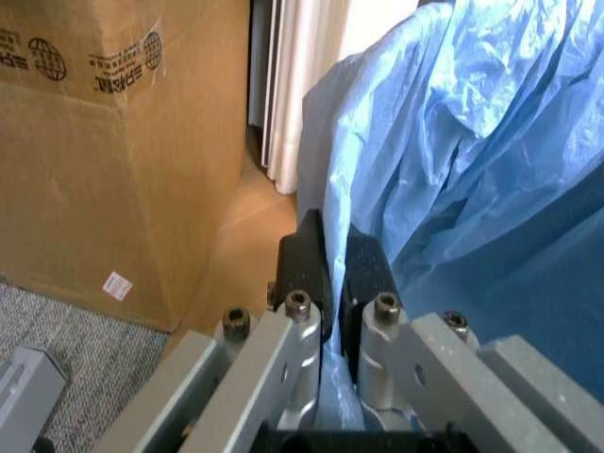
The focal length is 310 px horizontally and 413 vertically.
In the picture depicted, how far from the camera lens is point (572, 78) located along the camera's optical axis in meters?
0.152

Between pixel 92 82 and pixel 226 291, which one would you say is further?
pixel 226 291

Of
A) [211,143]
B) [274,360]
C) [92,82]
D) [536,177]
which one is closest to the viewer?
[274,360]

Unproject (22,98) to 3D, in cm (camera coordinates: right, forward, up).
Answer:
(-24.0, 26.5, 8.5)

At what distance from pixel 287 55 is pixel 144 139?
1.004 feet

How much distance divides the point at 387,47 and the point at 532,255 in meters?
0.173

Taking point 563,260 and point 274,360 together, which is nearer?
point 274,360

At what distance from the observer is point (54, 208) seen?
0.341 metres

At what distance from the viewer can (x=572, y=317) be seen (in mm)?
203

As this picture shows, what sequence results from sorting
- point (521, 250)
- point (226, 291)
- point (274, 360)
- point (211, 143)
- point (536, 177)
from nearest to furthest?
point (274, 360) < point (536, 177) < point (521, 250) < point (211, 143) < point (226, 291)

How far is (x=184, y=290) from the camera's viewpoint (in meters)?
0.463

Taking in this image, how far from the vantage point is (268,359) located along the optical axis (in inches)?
2.83

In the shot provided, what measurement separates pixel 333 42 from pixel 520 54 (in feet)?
1.192

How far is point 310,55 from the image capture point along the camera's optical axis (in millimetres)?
503

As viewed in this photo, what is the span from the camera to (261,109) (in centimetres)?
69.5

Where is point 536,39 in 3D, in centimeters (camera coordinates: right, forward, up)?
(11.0, 14.2, 6.6)

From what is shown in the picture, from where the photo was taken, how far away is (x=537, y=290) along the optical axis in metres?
0.220

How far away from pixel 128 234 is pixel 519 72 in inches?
14.33

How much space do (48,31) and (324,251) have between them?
0.256 m

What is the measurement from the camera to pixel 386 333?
8.5cm

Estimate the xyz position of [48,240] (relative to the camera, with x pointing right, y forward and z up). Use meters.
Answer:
(-0.310, 0.377, -0.010)

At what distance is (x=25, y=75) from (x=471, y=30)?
1.069 ft

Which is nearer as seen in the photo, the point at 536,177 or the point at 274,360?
the point at 274,360
